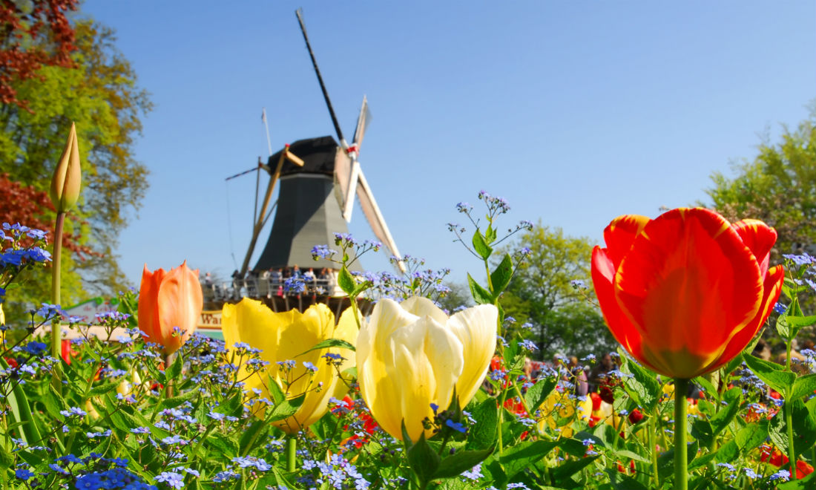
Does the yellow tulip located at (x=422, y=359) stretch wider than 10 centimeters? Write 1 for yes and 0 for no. 0
